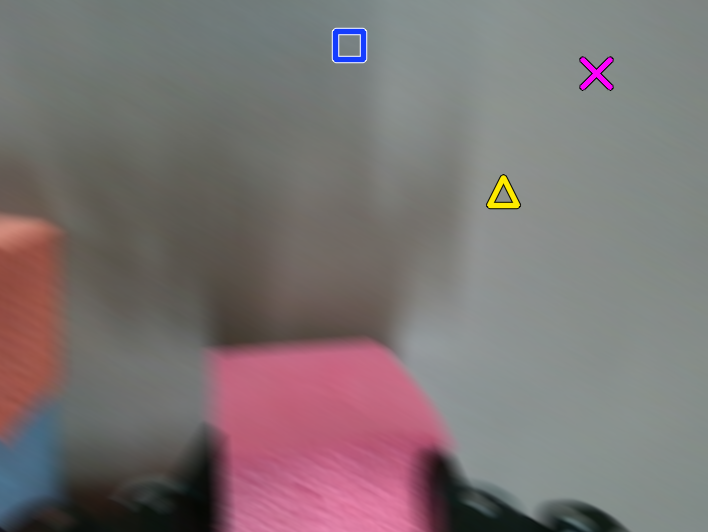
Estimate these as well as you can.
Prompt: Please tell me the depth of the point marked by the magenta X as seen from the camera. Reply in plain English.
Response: In camera coordinates, the point marked by the magenta X has a depth of 174 mm.

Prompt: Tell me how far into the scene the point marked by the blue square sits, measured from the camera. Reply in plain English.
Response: The point marked by the blue square is at a depth of 165 mm.

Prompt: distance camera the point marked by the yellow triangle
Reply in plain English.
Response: The image puts the point marked by the yellow triangle at a depth of 181 mm.

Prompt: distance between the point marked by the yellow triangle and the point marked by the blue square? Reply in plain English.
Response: The segment joining the point marked by the yellow triangle and the point marked by the blue square has a length of 72 mm.

